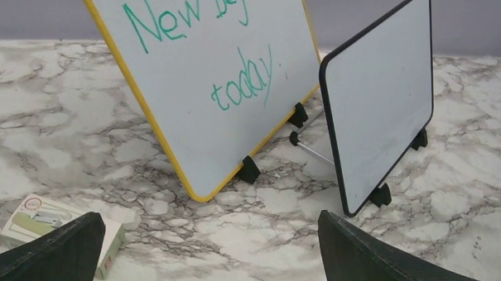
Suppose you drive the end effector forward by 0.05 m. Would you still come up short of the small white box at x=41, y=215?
yep

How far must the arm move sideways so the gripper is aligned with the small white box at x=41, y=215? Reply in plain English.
For the fingers to line up with the small white box at x=41, y=215, the hand should shift 0.188 m to the left.

